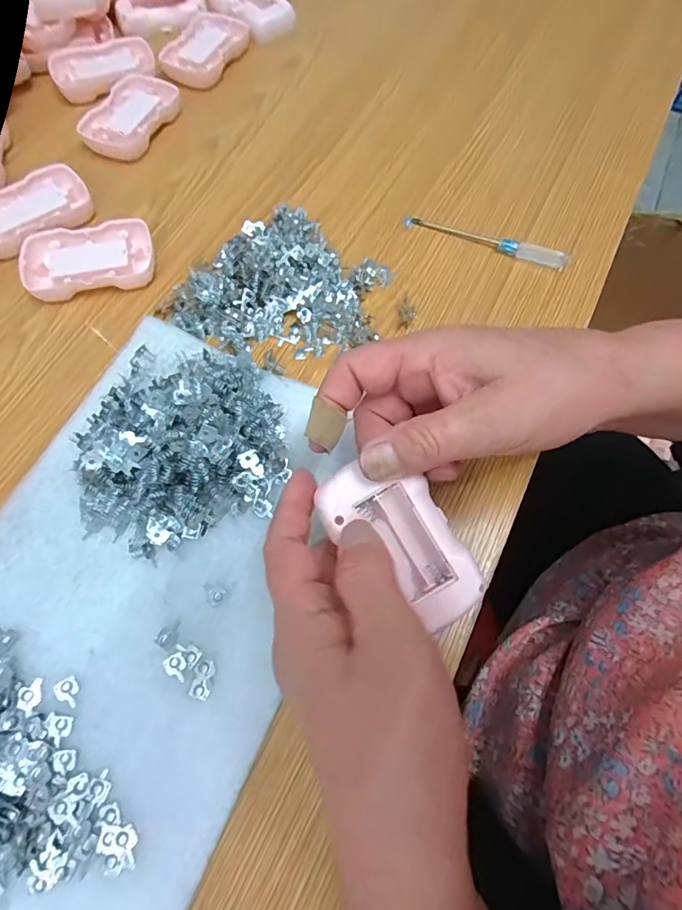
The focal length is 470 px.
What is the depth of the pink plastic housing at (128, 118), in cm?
40.0
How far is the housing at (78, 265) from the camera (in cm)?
33.7
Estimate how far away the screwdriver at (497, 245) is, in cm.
35.9
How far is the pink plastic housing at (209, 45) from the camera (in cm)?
43.8
